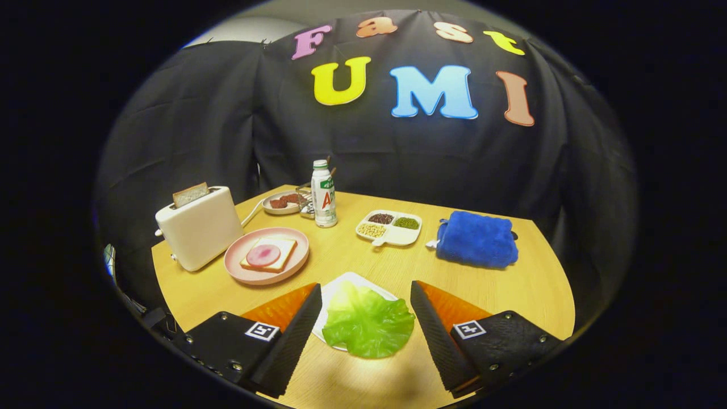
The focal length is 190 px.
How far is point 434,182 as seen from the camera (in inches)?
23.76

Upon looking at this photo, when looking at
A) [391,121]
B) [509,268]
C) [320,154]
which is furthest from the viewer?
[320,154]

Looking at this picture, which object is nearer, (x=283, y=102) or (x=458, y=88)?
(x=458, y=88)

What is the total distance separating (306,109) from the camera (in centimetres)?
64.9

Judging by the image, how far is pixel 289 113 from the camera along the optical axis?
684 mm

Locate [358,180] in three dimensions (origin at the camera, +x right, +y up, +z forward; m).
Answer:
(-0.040, 0.137, 0.708)

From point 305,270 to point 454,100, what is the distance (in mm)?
675

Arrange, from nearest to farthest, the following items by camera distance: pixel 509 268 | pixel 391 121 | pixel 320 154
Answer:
pixel 509 268 < pixel 391 121 < pixel 320 154

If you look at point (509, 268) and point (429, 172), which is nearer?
point (509, 268)

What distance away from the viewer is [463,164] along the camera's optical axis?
535mm

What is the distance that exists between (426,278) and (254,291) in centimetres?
28.5

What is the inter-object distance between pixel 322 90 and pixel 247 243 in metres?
0.703

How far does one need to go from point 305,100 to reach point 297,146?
0.818ft

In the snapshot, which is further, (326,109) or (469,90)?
(326,109)

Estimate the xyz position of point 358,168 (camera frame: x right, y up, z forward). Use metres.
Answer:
(-0.041, 0.189, 0.687)

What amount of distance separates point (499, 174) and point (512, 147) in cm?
11.9

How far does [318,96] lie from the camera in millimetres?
606

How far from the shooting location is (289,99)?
649 millimetres

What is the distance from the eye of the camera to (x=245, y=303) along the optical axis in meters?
0.209

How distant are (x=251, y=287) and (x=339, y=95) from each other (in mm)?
748

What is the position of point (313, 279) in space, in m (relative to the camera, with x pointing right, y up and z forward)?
(-0.090, -0.127, 0.276)

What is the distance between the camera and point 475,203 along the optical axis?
574mm

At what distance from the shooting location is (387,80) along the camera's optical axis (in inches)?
19.53
